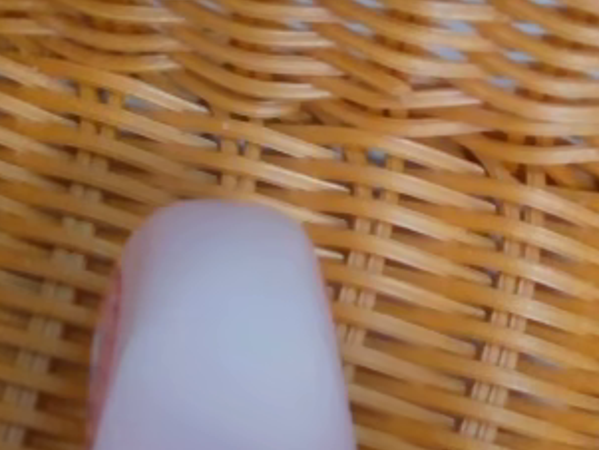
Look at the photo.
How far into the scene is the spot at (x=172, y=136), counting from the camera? about 198 mm
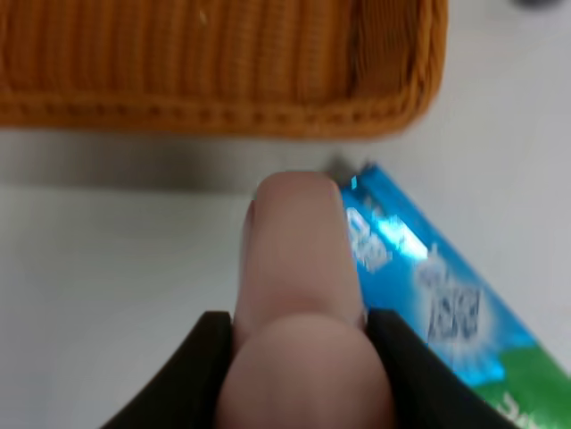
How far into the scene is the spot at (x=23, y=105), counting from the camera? about 253 mm
